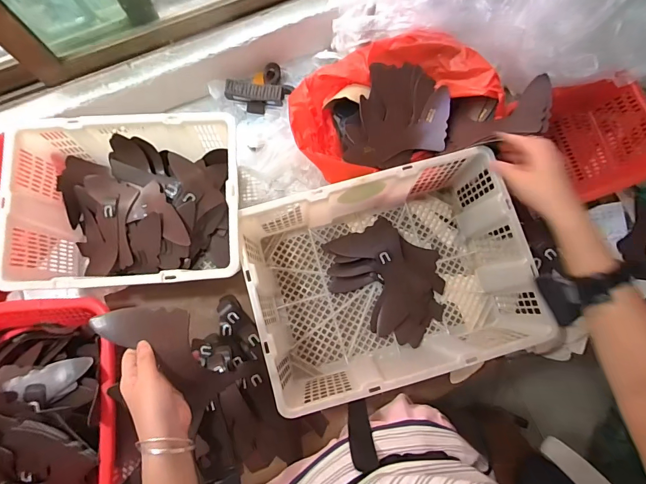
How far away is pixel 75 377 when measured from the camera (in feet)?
2.145

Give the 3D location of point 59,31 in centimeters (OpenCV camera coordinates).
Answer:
(-50.6, -40.6, 73.6)

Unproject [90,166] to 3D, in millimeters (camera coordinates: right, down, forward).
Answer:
(-469, -152, 770)

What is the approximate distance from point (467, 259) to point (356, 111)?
38.5cm

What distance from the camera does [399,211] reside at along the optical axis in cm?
82.5

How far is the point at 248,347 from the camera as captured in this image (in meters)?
0.731

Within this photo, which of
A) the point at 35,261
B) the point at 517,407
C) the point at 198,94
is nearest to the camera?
the point at 35,261

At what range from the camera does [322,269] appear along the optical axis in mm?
798

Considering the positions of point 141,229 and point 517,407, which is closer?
point 141,229

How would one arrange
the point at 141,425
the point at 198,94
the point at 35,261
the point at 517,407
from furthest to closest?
the point at 517,407 > the point at 198,94 > the point at 35,261 > the point at 141,425

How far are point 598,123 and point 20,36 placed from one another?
3.755 feet

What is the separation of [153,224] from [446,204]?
0.597 m

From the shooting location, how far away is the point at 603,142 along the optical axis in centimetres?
86.8

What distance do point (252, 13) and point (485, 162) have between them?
0.547m

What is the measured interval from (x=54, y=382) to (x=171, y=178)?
0.407m

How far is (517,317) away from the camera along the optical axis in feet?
2.478

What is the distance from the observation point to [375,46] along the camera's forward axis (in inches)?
30.52

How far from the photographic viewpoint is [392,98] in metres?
0.762

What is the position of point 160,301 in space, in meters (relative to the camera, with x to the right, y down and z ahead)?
(-0.331, 0.121, 0.781)

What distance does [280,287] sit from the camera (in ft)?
2.591

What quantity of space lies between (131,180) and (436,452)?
708mm

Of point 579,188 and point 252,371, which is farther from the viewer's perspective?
point 579,188

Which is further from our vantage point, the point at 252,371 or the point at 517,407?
the point at 517,407
